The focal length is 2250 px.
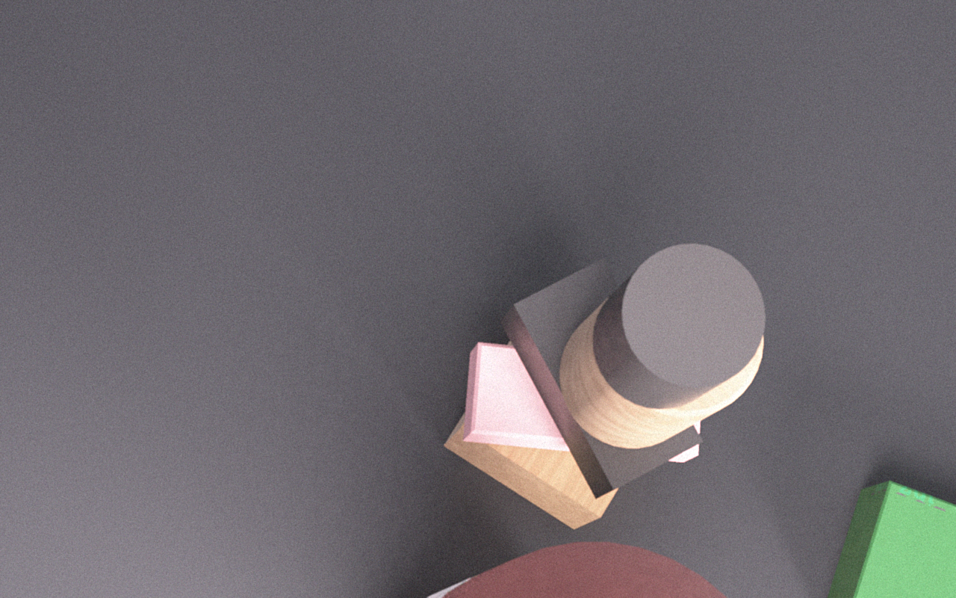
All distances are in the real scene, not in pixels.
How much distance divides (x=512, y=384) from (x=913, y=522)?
148 millimetres

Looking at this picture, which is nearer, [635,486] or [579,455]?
[579,455]

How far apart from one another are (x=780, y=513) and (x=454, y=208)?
0.496 ft

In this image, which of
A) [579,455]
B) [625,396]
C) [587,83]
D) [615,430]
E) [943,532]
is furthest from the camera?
[587,83]

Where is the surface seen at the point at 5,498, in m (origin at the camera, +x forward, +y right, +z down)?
(0.731, -0.154, 0.065)

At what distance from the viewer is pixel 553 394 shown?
2.175 ft

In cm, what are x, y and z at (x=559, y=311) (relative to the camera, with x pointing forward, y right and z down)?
(65.5, 2.4, 0.4)

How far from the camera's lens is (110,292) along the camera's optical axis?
747mm

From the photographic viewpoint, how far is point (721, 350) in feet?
1.758

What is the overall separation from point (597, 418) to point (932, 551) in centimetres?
16.2

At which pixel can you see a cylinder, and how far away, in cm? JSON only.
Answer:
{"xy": [679, 327], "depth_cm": 53.6}

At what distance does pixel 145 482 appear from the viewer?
73.8 centimetres

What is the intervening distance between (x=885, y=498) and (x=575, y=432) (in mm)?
129

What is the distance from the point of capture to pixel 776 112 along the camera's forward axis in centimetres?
78.6

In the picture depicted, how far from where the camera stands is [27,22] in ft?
2.492

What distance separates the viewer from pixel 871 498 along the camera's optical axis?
2.453 ft

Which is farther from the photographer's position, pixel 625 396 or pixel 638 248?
pixel 638 248

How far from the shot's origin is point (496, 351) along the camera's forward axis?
683mm
